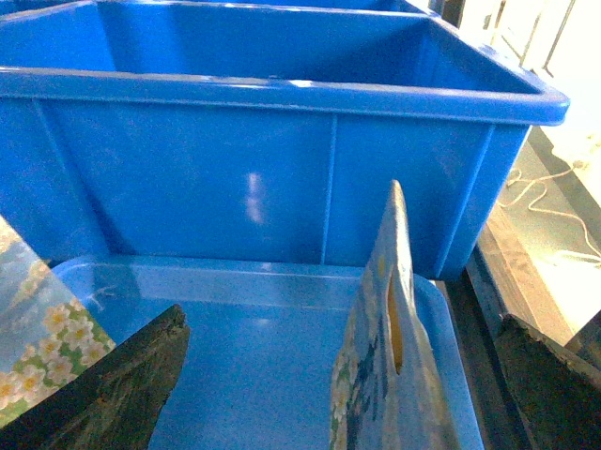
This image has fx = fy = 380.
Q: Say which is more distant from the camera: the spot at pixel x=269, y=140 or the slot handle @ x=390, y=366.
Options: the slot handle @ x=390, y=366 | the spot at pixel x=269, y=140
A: the spot at pixel x=269, y=140
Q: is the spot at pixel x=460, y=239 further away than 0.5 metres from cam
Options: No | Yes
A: No
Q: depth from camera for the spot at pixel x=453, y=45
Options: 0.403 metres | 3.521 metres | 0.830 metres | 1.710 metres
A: 0.403 metres
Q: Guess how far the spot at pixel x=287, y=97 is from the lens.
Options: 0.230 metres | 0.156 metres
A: 0.230 metres
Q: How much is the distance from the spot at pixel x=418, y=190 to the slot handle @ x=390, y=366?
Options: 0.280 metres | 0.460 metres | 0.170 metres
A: 0.170 metres
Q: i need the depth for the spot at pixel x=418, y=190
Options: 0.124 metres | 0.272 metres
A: 0.272 metres
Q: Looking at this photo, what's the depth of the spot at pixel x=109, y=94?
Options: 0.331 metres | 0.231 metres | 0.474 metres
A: 0.231 metres
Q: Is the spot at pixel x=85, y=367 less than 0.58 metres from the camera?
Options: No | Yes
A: Yes
